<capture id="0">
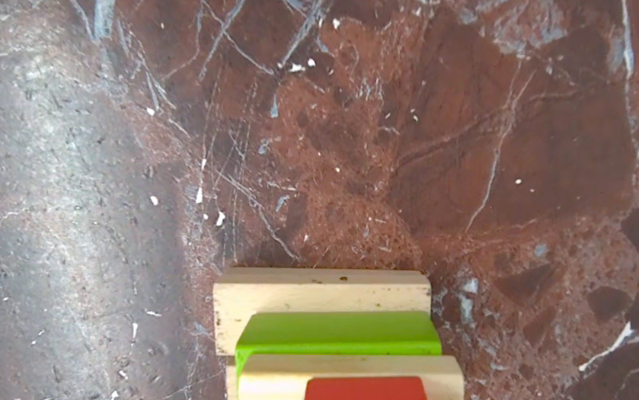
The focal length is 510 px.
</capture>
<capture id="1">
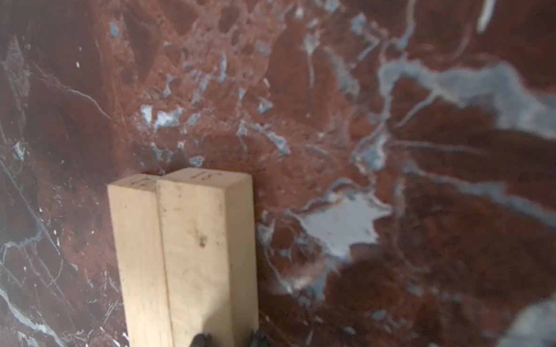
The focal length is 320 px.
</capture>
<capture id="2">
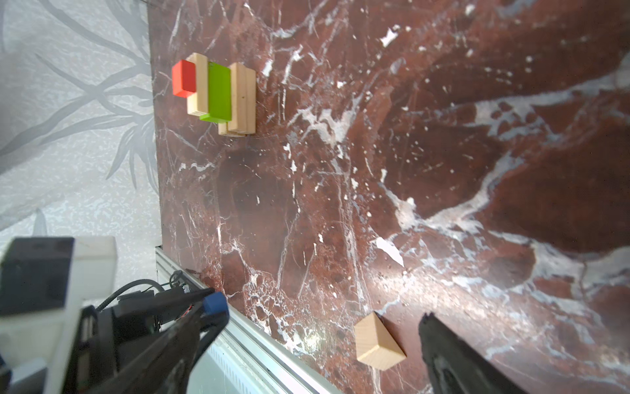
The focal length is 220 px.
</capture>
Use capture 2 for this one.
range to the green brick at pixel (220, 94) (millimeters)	276
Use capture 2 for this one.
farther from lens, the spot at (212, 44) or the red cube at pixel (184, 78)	spot at (212, 44)
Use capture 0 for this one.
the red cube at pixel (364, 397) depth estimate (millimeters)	119
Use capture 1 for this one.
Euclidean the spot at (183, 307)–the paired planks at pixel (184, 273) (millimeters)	11
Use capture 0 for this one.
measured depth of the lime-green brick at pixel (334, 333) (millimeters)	155
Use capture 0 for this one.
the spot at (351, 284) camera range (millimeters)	175
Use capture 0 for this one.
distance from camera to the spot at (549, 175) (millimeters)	195
